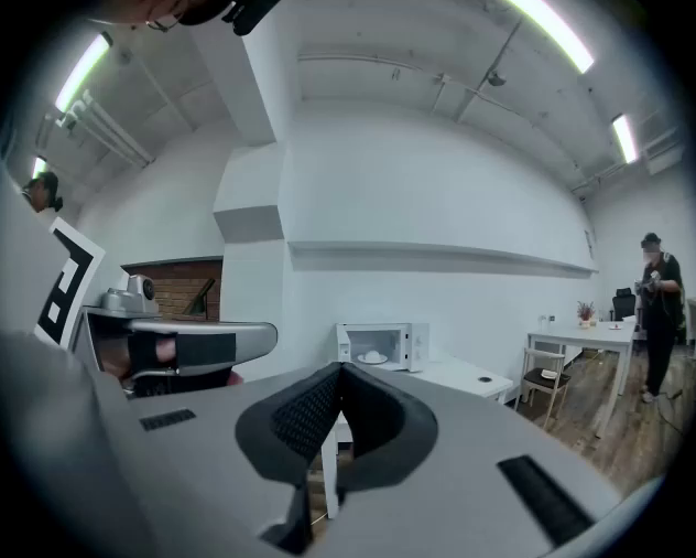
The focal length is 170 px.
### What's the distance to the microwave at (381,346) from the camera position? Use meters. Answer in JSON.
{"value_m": 1.002}

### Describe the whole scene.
A fisheye view shows a white-walled room with tube lights on the ceiling and a wood-look floor, with a gripper in the foreground. An open white microwave sits on a white table near the middle, and a white table with a chair stands to the right. A person in dark clothes and a cap stands at the far right, and other people are partly visible at the left and top edges.

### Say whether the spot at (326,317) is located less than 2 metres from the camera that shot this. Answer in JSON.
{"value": true}

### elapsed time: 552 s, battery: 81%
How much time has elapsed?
The elapsed time is 552 s.

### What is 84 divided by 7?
It is 12.

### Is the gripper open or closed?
The gripper's dark fingers touch at their tips, so it looks closed, though there is a gap between them further back.

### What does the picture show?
It shows a wide-angle view past a dark-fingered gripper into a white room with an open microwave, tables, a chair and people.

